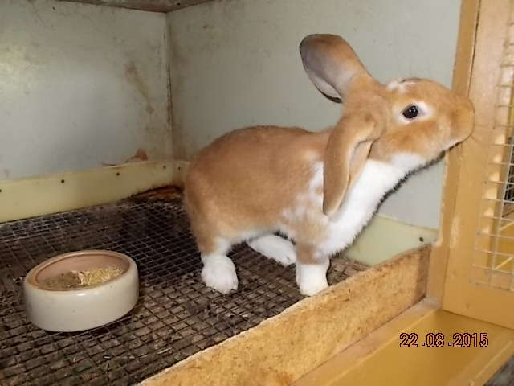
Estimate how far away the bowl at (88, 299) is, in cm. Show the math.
Edges: (23, 290), (139, 290)
Physical span: about 13.2 cm
Apparent span = 139 - 23 = 116 px
Focal length: about 450 px
Distance from the camera = focal length * physical span / apparent span = 450 * 13.2 / 116 = 51.2 cm
